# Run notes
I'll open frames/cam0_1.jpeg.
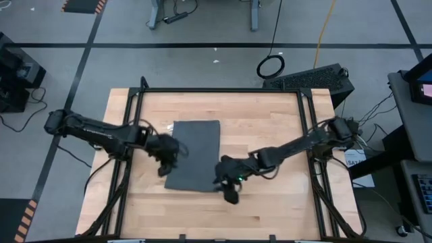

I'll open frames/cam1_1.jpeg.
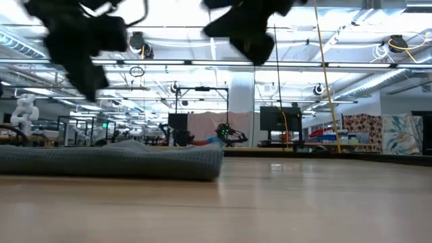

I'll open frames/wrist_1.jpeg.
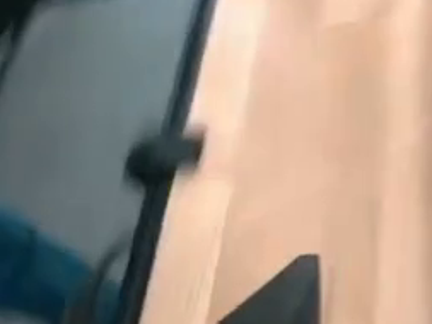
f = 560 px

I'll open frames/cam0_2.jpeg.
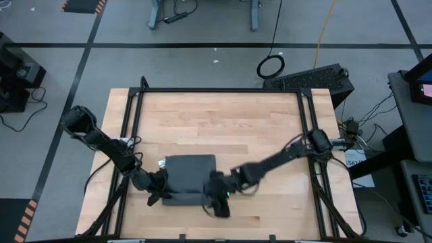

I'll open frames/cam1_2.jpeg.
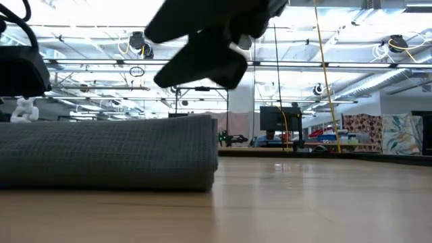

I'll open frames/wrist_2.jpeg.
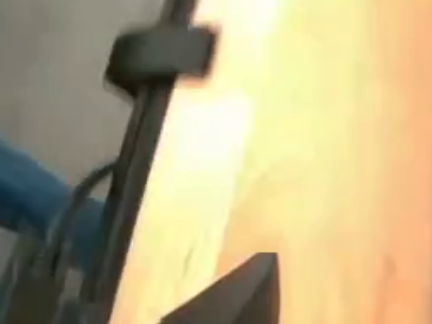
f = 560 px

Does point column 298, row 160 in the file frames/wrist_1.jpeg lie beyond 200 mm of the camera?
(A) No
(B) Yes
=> B
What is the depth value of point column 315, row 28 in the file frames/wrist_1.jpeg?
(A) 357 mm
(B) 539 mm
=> A
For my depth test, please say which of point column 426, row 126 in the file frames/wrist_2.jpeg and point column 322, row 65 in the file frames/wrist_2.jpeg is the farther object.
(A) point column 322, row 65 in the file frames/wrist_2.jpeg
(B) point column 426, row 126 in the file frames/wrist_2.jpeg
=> A
